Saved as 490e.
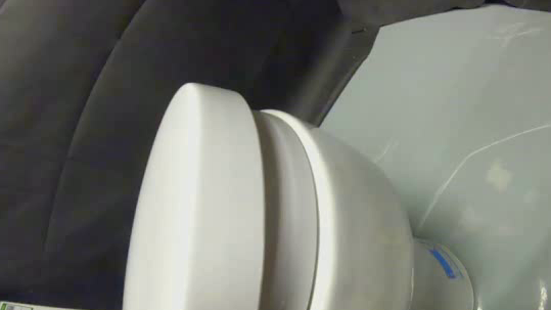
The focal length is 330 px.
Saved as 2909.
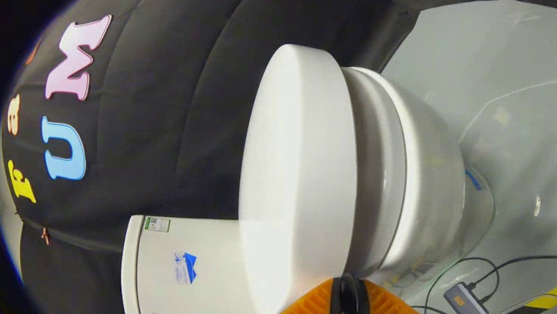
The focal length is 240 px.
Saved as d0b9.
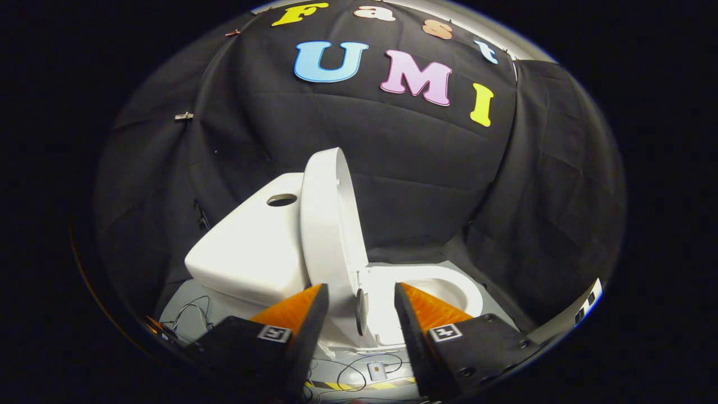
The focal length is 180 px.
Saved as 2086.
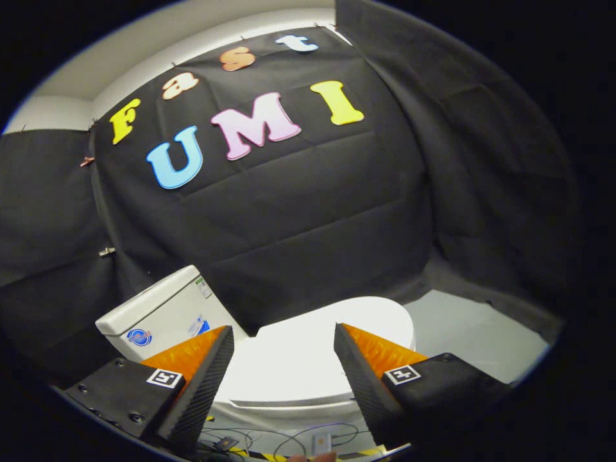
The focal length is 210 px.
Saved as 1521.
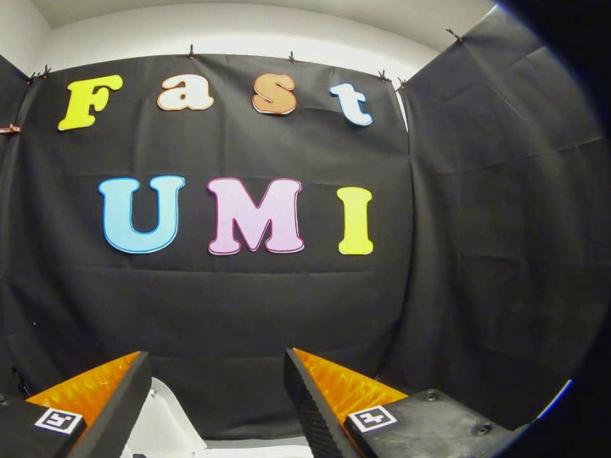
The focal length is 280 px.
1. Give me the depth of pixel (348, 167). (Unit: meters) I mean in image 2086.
0.888
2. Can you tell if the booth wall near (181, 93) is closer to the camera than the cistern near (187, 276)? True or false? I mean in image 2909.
false
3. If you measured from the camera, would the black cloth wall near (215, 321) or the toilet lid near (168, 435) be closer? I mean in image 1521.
toilet lid
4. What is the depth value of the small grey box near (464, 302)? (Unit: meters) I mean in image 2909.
0.303
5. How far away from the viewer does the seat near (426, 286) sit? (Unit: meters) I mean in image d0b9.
0.567
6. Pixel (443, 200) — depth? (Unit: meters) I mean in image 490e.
0.514
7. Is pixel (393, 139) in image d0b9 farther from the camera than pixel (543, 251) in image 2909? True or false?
true
